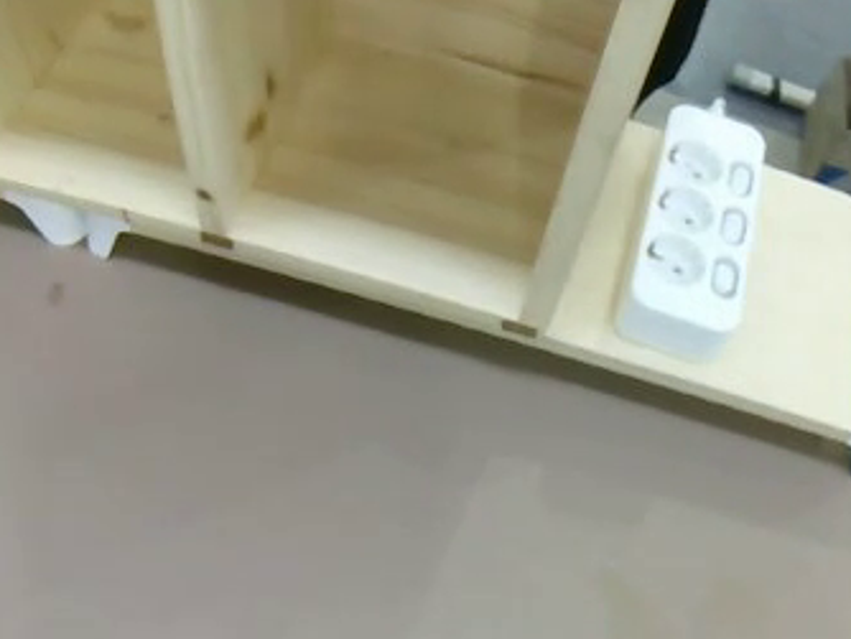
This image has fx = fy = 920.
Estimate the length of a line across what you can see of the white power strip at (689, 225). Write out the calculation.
True size ≈ 7.0 cm
Edges: (646, 214), (752, 241)
Size in the image = √((752 - 646)² + (241 - 214)²) = 109 px
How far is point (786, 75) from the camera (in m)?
2.059
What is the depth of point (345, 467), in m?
0.548
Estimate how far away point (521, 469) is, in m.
0.568
